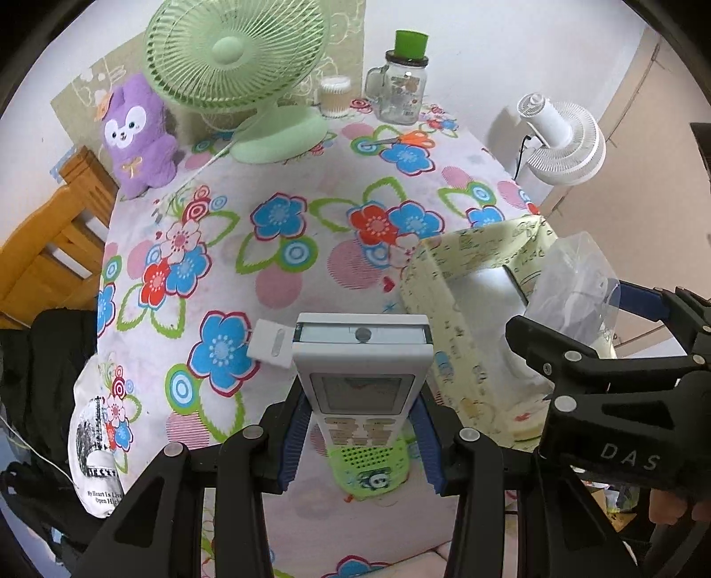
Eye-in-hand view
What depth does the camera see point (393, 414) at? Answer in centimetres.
11.0 centimetres
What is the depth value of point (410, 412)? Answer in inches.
4.4 inches
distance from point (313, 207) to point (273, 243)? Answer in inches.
2.8 inches
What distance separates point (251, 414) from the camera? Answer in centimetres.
24.4 centimetres
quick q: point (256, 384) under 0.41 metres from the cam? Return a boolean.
true
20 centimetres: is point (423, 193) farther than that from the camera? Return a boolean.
true
